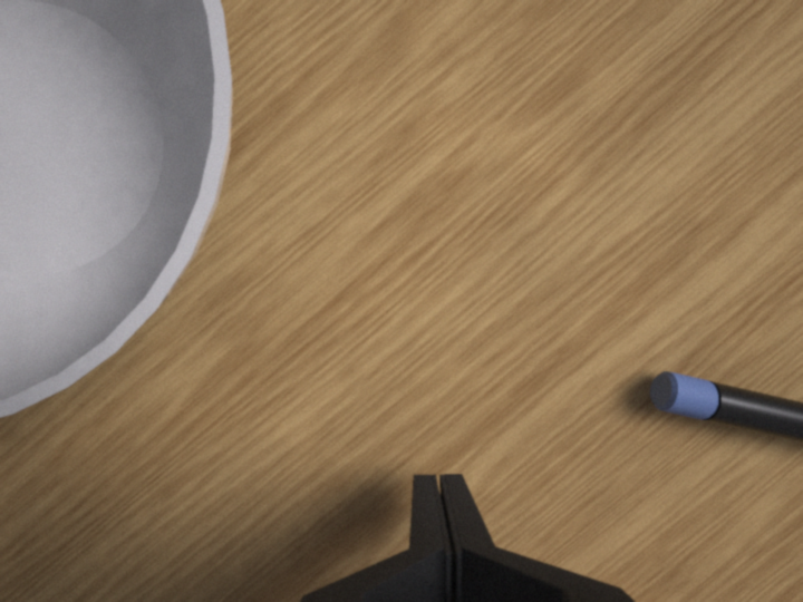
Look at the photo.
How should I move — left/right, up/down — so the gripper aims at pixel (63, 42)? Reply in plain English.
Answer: Needs 0.096 metres left and 0.117 metres up to point at pixel (63, 42).
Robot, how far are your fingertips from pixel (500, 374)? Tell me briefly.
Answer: Something like 0.038 metres.
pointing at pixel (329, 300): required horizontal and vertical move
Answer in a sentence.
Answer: Slide 0.029 metres left and 0.050 metres up.
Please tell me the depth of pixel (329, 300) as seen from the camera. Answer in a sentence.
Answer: Its depth is about 0.118 metres.
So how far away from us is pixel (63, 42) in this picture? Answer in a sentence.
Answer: I'd estimate 0.109 metres.
